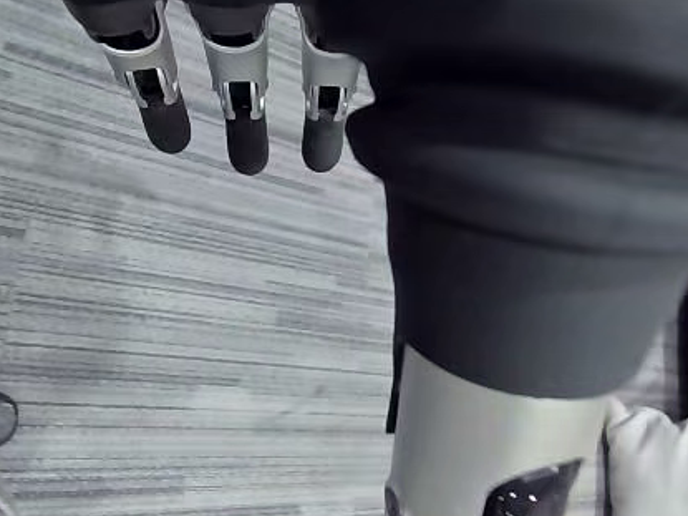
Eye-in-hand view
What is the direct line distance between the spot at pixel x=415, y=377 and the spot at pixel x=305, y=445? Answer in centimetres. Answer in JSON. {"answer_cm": 65.0}
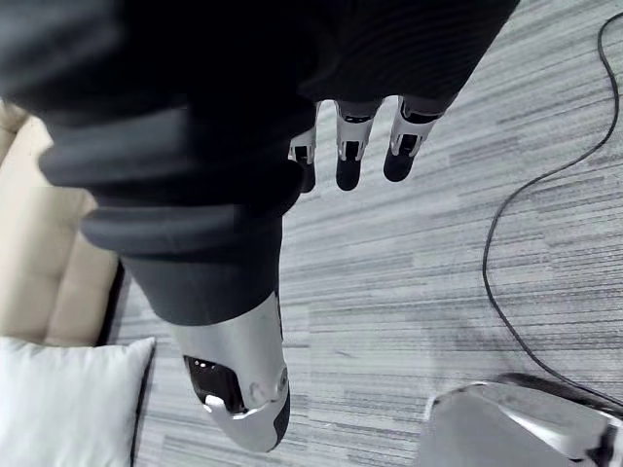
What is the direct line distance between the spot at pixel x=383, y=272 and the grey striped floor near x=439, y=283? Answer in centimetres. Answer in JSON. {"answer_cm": 11.9}
